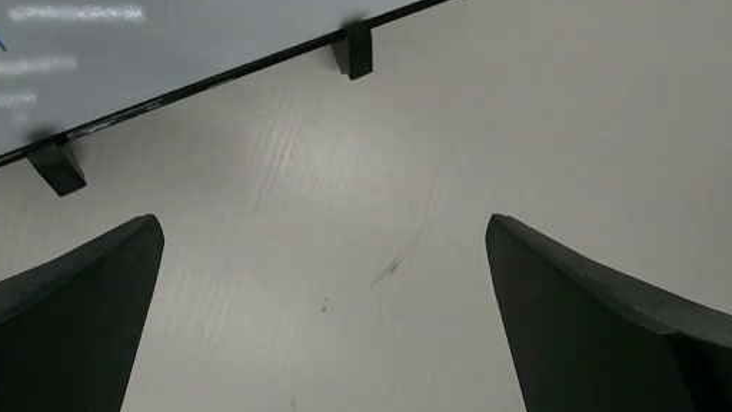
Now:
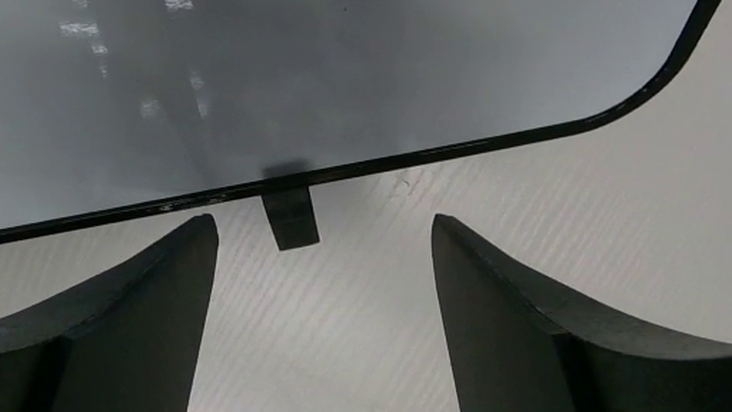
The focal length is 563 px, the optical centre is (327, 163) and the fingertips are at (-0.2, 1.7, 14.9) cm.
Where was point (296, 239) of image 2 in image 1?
[359, 71]
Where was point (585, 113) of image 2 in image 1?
out of view
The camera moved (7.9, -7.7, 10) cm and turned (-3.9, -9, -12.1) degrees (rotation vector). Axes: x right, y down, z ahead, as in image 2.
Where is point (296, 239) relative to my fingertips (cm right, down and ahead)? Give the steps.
In image 1: (359, 71)
Lens distortion: small
With the camera's turn undone = (359, 71) rotated by (3.9, 9, 12.1) degrees = (473, 47)
Disparity in y = 47 - 239 = -192 px
Pixels from centre = 47 - 163 = -116 px
Depth = (focal length * move down - pixels from centre * move ahead) / disparity = (563 * (-7.7) - (-116) * 10) / (-192) = (-4335.1 - (-1160)) / (-192) = -3175.1 / (-192) = 16.5 cm
Right of the camera = (x - centre x) * depth / focal length = (296 - 327) * 16.5 / 563 = -0.9 cm
Down from the camera = (y - centre y) * depth / focal length = (239 - 163) * 16.5 / 563 = 2.2 cm
From the fingertips = (right, down, depth) - fingertips = (-0.9, 2.2, 16.5) - (-0.2, 1.7, 14.9) = (-0.7, 0.5, 1.6) cm
Would the fingertips close on that exact spot? maybe
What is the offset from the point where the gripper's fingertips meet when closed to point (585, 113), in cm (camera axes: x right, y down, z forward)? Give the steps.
In image 1: out of view, so can't triangulate
Depth ~ 15.3 cm
Right of the camera = (x - centre x) * depth / focal length = (585 - 327) * 15.3 / 563 = 7.0 cm
Down from the camera = (y - centre y) * depth / focal length = (113 - 163) * 15.3 / 563 = -1.4 cm
From the fingertips = (right, down, depth) - fingertips = (7.0, -1.4, 15.3) - (-0.2, 1.7, 14.9) = (7.2, -3.1, 0.4) cm
Would the fingertips close on that exact spot? no
